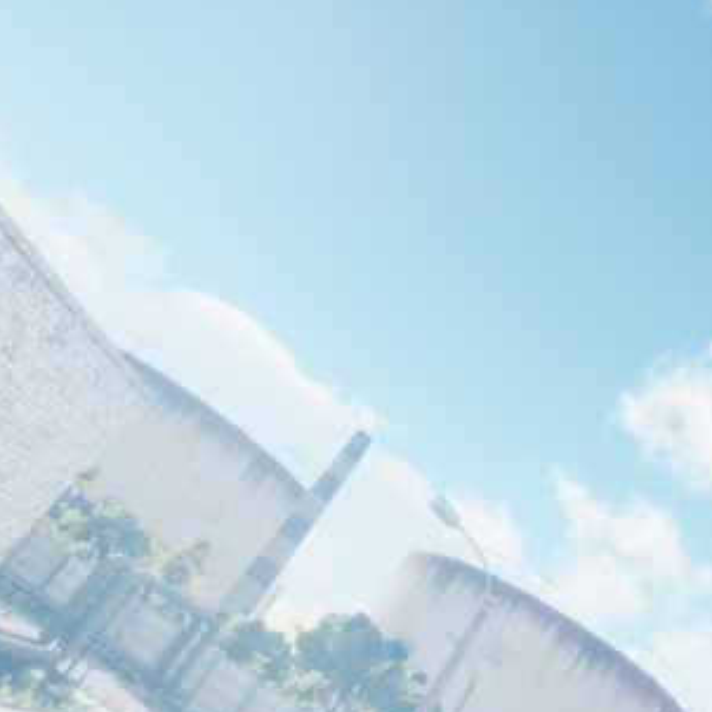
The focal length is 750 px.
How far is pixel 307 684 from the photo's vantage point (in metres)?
44.9

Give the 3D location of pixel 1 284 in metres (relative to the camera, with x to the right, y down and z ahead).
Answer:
(-10.37, -1.90, 26.06)

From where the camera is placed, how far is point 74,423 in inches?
1249

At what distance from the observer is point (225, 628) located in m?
48.6

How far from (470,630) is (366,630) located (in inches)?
1220

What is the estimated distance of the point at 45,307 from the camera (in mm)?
27929

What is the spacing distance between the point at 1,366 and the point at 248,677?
25864 millimetres

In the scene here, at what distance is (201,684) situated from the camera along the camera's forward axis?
1769 inches

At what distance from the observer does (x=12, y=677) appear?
2673 cm

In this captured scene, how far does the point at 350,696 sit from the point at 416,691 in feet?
17.3

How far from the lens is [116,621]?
4757cm

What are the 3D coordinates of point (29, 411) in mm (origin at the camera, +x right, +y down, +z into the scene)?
(-11102, 2268, 29505)

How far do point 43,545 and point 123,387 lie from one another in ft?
73.8

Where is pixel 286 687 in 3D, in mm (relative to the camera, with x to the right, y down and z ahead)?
(-4346, 22584, 50453)

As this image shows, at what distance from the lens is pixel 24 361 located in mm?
28254

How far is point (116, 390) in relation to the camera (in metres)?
32.9

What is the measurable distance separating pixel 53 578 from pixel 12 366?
26.3 meters

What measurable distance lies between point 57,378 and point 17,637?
30.9 feet
